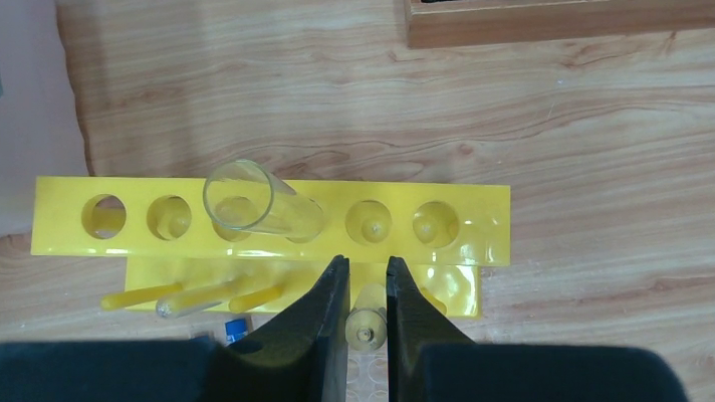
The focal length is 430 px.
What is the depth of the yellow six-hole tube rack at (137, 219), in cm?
20.4
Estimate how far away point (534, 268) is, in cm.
29.0
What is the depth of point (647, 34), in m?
0.30
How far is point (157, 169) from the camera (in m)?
0.30
